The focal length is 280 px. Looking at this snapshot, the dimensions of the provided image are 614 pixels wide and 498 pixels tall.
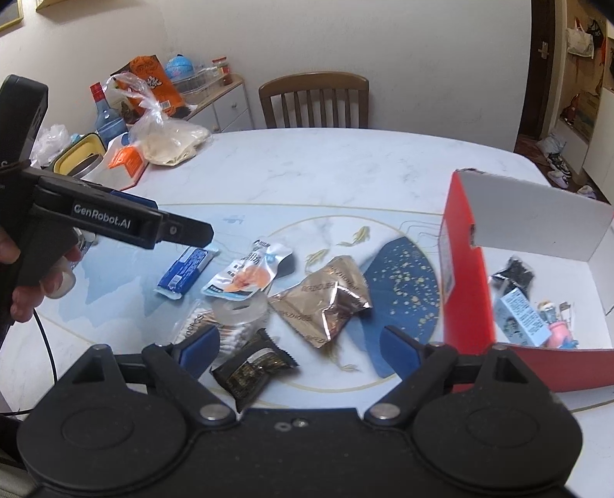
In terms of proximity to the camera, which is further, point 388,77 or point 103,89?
point 388,77

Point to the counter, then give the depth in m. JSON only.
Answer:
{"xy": [345, 152], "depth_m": 0.562}

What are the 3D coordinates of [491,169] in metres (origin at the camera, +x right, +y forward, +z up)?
(0.379, 0.492, 0.169)

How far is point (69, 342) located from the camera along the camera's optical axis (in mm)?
301

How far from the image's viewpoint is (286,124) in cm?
122.4

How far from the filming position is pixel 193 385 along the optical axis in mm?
64

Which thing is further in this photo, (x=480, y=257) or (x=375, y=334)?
(x=375, y=334)

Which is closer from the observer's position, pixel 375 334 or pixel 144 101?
pixel 375 334

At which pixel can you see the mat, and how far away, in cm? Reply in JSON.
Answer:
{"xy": [403, 284], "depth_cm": 32.8}

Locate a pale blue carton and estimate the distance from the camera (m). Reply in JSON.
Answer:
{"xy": [521, 316], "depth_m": 0.237}

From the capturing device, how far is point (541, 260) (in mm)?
320

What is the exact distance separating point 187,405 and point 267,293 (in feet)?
0.93

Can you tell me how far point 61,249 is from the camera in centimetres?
14.9

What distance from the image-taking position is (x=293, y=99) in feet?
3.80

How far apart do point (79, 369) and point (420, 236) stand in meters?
0.40

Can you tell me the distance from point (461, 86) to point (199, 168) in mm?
1122

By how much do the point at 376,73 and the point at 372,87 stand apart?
69 mm

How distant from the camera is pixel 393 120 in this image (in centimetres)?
118.4

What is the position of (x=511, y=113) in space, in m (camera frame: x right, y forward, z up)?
(0.948, 0.982, 0.641)

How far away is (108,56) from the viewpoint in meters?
0.75
